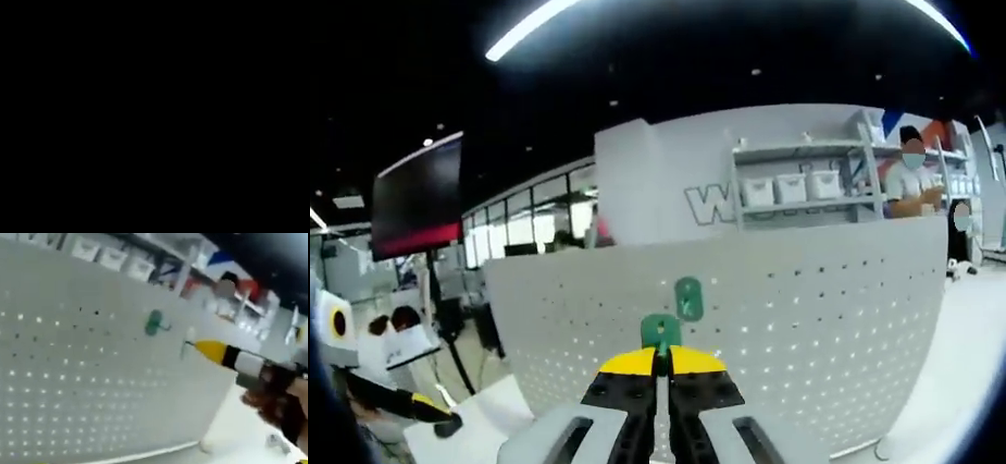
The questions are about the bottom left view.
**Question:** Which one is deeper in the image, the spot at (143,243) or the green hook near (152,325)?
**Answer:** the spot at (143,243)

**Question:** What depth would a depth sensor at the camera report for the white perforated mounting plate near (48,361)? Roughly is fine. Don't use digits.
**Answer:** twenty-eight centimetres

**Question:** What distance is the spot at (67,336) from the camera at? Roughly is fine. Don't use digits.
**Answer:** twenty-eight centimetres

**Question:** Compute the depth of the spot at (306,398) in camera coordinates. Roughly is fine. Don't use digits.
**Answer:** seventeen centimetres

